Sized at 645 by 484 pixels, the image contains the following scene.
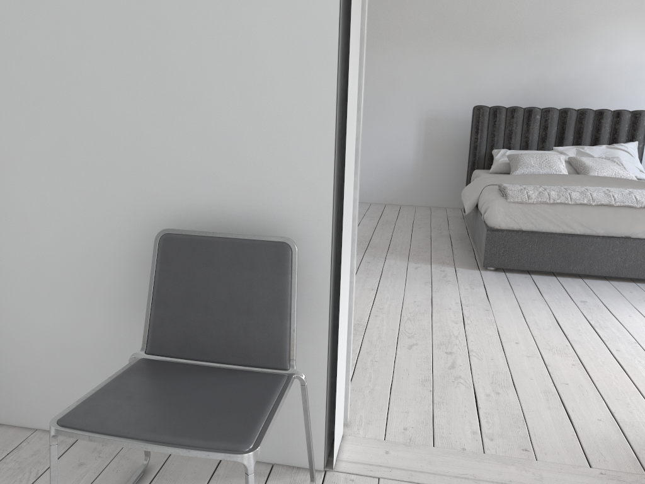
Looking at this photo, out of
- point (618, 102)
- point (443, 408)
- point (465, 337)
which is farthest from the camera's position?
point (618, 102)

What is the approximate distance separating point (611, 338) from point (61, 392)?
261 cm

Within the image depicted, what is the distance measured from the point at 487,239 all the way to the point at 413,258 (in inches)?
23.9

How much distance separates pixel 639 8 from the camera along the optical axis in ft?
18.6

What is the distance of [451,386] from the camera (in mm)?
2379

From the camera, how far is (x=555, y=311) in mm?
3302

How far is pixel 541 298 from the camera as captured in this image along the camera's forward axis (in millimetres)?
3509

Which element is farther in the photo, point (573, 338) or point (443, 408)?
point (573, 338)

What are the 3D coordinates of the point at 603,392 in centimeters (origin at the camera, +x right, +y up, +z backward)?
(119, -65, -237)

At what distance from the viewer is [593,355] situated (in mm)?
2716

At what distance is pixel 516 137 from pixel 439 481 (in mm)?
4604

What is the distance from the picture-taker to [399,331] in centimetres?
293

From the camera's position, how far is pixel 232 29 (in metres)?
1.54

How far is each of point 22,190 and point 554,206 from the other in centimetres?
330

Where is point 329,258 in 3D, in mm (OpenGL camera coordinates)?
(21, -55, -1642)

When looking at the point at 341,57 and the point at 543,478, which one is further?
the point at 543,478

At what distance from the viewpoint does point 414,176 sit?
21.2ft

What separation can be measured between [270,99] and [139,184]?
486mm

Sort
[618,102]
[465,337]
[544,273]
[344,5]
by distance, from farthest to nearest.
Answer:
[618,102] → [544,273] → [465,337] → [344,5]

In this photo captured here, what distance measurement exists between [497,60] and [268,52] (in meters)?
5.13

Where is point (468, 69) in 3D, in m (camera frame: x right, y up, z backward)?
(1.60, 1.87, -6.10)

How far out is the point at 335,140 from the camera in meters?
1.57

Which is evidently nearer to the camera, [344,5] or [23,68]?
[344,5]
